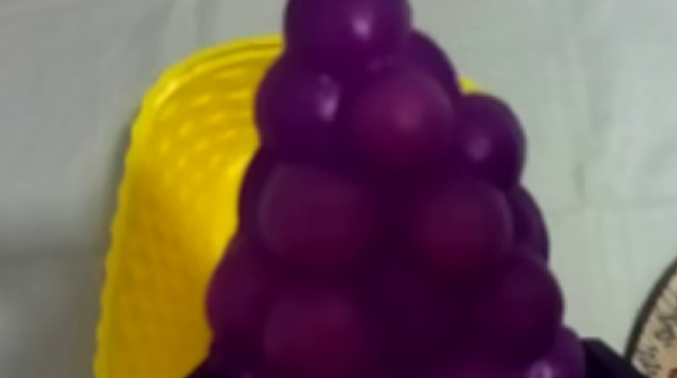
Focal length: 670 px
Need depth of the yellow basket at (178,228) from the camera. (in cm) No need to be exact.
39
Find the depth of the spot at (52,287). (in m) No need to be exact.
0.43
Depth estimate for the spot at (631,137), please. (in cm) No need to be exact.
45
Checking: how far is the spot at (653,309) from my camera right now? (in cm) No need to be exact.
40
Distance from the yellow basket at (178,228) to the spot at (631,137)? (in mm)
317
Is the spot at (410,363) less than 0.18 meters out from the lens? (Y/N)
Y
